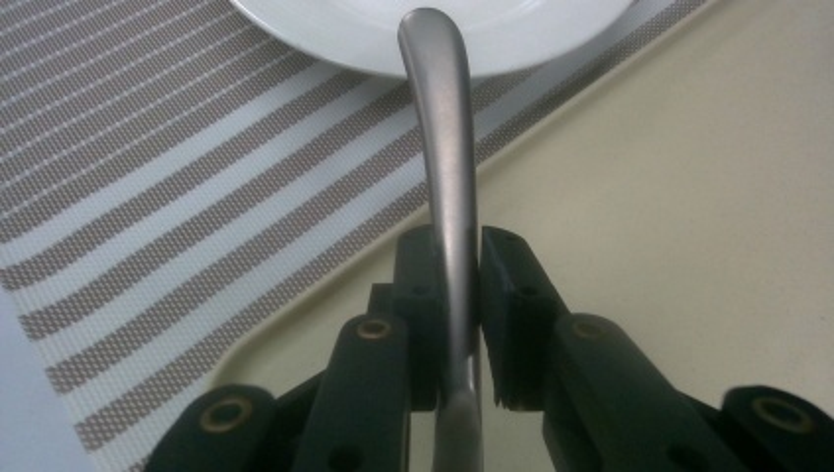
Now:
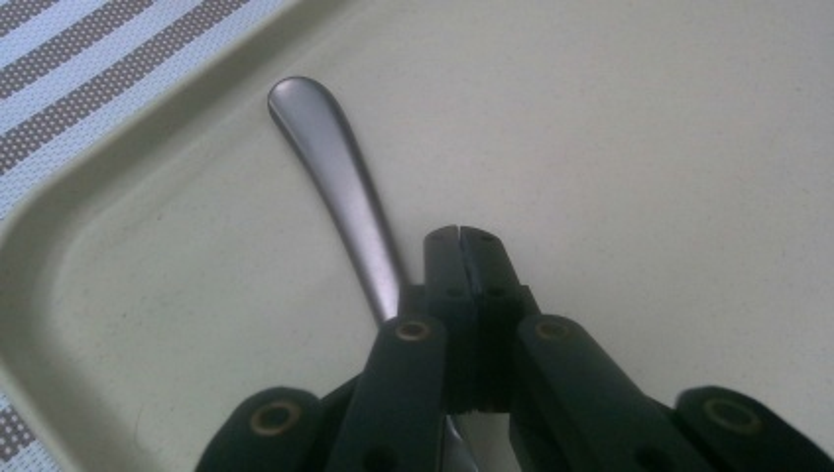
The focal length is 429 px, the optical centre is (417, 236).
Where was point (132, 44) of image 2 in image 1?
[293, 205]
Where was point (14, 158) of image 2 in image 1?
[201, 295]
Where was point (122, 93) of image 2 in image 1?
[283, 248]
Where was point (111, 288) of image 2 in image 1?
hidden
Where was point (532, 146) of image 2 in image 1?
hidden
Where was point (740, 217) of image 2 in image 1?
hidden
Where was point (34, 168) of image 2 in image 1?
[215, 305]
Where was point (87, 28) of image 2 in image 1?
[260, 187]
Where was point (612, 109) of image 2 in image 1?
[667, 316]
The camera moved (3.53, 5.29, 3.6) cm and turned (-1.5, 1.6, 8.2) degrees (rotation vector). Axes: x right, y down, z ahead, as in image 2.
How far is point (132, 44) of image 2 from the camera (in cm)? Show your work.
In image 1: (293, 205)
Lens distortion: small
Corrected for the turn = (293, 205) rotated by (1.5, -1.6, -8.2) degrees = (276, 212)
Shift in y = 212 - 44 = 168 px
Pixels from centre = 212 - 236 = -24 px
Depth = (focal length * move down - pixels from centre * move ahead) / shift = (429 * 5.29 - (-24) * 3.6) / 168 = (2269.41 - (-86.4)) / 168 = 2355.81 / 168 = 14.0 cm
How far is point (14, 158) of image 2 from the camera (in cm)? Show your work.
In image 1: (201, 295)
Lens distortion: small
Corrected for the turn = (201, 295) rotated by (1.5, -1.6, -8.2) degrees = (197, 316)
Shift in x = 197 - 14 = 183 px
Pixels from centre = 197 - 417 = -220 px
Depth = (focal length * move right - pixels from centre * move ahead) / shift = (429 * 3.53 - (-220) * 3.6) / 183 = (1514.37 - (-792)) / 183 = 2306.37 / 183 = 12.6 cm
